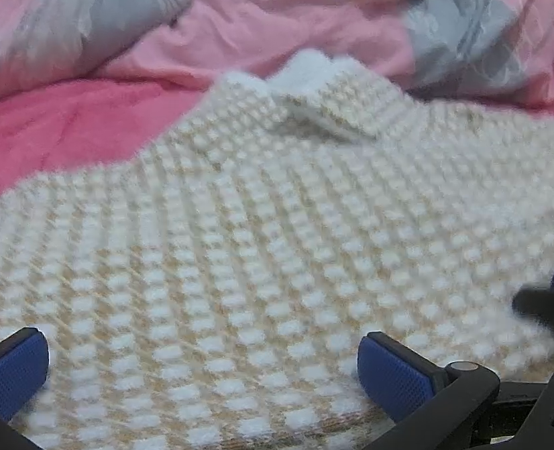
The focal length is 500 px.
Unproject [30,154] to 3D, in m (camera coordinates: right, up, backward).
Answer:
(-0.169, 0.049, -0.315)

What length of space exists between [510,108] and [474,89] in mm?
46

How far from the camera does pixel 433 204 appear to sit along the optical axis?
23.4 centimetres

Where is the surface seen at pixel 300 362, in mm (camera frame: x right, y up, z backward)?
(8, -45, -160)

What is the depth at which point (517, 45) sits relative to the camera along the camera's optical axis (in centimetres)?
42.9

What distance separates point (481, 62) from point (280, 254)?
1.093 feet

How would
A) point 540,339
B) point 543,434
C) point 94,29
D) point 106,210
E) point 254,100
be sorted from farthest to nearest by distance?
1. point 94,29
2. point 254,100
3. point 106,210
4. point 540,339
5. point 543,434

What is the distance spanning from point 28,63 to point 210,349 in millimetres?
345

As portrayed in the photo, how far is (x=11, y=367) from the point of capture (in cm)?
10.8

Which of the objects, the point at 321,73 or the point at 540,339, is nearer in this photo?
the point at 540,339

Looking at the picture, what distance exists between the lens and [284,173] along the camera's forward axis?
25.4 centimetres

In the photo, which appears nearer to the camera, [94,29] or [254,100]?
[254,100]

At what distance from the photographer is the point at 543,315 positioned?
0.177 m

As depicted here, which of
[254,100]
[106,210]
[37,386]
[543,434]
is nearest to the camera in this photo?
[543,434]

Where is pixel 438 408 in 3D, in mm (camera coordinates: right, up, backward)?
(30, -32, -83)

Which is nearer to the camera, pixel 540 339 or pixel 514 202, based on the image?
pixel 540 339

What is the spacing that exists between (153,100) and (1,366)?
0.327m

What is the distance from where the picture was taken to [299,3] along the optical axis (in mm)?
435

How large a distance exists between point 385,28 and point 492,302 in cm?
30.9

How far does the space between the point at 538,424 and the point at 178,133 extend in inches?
10.42

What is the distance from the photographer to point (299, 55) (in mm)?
384

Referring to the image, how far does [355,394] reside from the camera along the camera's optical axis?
0.147 meters

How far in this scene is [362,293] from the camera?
186 mm
